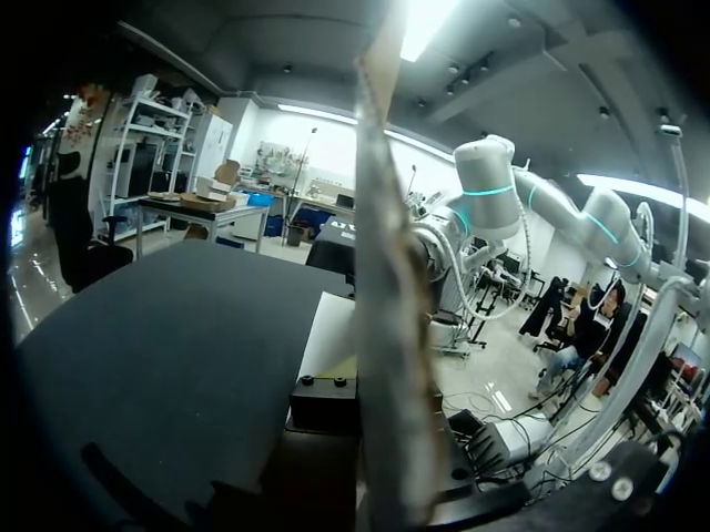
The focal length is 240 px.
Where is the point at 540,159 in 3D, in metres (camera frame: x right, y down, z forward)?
(3.726, -2.457, 3.459)

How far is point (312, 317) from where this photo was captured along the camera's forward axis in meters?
0.448

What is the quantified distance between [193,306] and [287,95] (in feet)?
14.960

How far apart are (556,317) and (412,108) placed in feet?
14.417

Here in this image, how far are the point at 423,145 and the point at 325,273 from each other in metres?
4.810

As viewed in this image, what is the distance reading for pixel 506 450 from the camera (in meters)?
0.618

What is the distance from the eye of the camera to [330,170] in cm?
433.8

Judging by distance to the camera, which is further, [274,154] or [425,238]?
[274,154]

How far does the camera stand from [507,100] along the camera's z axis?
2.258 meters

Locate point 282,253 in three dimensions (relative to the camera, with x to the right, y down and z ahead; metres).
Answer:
(-1.183, -0.300, 3.165)

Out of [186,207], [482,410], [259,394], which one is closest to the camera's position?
[259,394]

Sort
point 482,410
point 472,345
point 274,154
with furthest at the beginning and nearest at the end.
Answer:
point 274,154 > point 472,345 > point 482,410

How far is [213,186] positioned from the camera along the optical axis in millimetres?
1113

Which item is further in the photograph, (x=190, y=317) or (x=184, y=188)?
(x=184, y=188)

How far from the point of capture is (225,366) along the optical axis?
25.5 centimetres

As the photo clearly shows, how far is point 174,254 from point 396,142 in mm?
4964

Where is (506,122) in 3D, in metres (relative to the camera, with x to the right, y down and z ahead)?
(2.484, -2.684, 2.902)

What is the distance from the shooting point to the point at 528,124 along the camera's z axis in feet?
8.437

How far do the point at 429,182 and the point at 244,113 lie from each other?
4117 millimetres

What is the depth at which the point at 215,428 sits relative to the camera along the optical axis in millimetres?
166

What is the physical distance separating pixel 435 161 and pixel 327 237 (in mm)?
4570

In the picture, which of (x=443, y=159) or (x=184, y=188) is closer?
(x=184, y=188)

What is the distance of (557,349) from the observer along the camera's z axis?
2187 mm
